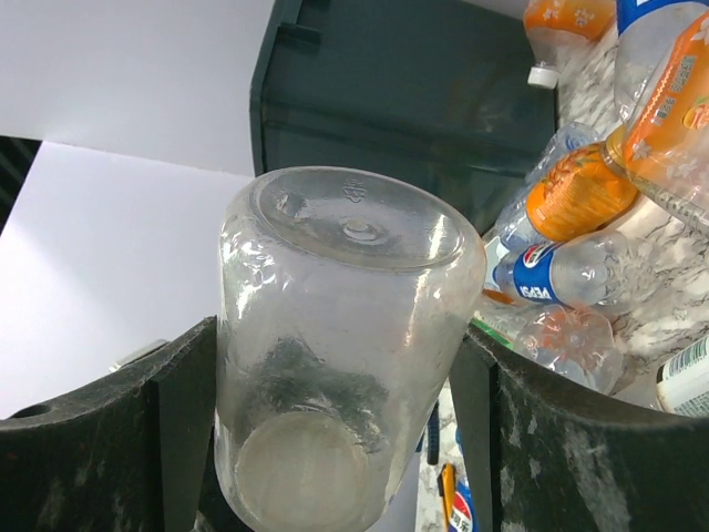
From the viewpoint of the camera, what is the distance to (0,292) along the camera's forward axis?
834 mm

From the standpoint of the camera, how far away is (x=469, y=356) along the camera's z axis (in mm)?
116

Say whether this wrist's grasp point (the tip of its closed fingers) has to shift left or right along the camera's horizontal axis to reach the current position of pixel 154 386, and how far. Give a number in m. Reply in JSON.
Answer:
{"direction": "left", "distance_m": 0.036}

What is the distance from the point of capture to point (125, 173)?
0.966m

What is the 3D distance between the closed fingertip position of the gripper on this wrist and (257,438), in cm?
4.6

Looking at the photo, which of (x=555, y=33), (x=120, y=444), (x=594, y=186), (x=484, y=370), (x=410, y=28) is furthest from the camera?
(x=410, y=28)

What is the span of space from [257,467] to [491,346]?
7.2cm

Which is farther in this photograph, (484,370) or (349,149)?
(349,149)

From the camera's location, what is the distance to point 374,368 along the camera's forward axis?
11.1 centimetres

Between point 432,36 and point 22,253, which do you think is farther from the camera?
point 22,253

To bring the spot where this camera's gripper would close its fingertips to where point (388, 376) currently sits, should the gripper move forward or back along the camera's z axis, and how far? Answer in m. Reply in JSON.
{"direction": "back", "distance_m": 0.036}

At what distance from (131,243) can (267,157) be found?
21.98 inches

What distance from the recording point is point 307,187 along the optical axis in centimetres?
13.6

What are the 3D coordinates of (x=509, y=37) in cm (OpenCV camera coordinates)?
(18.6, -28.6, 53.1)

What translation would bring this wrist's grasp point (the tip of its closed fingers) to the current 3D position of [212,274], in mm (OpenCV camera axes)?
(-306, -9, 779)

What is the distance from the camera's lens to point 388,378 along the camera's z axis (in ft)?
0.371

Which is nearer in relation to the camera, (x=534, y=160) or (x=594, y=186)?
(x=594, y=186)

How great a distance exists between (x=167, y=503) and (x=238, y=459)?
0.100ft

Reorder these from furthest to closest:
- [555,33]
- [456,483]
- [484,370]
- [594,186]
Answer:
1. [456,483]
2. [555,33]
3. [594,186]
4. [484,370]

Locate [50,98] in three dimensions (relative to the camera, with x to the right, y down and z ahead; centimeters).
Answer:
(-60.2, -33.5, 83.9)

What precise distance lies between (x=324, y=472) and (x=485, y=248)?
1.745 feet

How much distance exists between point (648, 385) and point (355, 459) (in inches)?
8.27

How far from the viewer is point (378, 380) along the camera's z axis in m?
0.113

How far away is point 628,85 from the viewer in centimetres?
30.0

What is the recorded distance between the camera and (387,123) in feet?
1.508

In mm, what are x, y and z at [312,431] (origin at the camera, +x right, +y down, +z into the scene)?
(-12, 44, 117)

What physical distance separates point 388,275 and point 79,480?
6.8 cm
